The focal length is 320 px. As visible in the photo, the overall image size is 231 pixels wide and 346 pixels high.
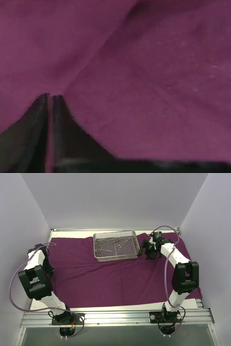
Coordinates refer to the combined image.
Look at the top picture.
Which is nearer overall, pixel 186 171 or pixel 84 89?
pixel 186 171

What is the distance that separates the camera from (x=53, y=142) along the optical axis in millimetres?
90

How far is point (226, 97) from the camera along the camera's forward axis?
0.212 meters

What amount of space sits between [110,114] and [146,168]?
21.1 centimetres

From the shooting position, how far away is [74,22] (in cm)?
18.3

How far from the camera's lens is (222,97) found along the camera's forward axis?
0.697 ft

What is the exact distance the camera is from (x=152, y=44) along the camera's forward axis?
0.193m

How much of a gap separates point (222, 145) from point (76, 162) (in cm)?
22.7

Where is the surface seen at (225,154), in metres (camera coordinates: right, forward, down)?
(0.079, 0.252, 0.050)

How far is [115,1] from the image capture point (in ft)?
0.562

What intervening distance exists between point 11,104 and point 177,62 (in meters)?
0.123

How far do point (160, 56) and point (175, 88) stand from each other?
0.028 metres

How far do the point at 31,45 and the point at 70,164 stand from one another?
17.5 cm

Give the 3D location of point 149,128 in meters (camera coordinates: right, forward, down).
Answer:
(0.024, 0.247, 0.031)

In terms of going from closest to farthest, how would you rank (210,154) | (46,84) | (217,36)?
(217,36), (46,84), (210,154)

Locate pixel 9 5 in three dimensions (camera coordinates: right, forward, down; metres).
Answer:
(-0.063, 0.182, -0.048)

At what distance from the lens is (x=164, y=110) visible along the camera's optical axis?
231 mm

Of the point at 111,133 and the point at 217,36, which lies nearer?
the point at 217,36

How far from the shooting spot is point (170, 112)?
0.231m

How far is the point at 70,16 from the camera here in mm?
181

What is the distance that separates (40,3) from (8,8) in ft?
0.072

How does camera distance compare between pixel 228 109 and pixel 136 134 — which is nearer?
pixel 228 109

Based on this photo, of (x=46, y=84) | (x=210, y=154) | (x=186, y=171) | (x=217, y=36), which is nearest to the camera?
(x=186, y=171)
